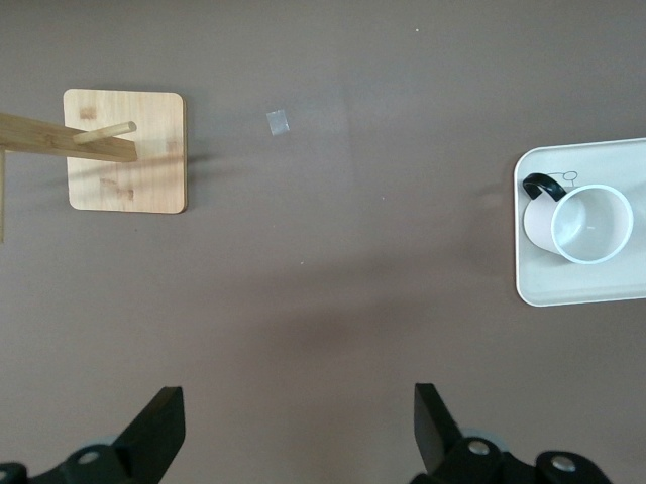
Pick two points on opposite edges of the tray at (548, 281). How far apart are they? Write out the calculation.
Physical size: about 22.1 cm
Opposite edges: (579, 145), (582, 303)
Size in pixels = sqrt((582 - 579)^2 + (303 - 145)^2) = 158 px
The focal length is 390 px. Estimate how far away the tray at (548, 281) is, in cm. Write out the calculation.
Depth = focal length * physical size / size in pixels = 390 * 22.1 / 158 = 54.6 cm
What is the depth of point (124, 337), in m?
0.578
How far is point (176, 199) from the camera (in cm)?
53.5
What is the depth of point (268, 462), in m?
0.604
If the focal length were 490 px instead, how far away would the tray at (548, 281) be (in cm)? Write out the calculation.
Depth = focal length * physical size / size in pixels = 490 * 22.1 / 158 = 68.5 cm
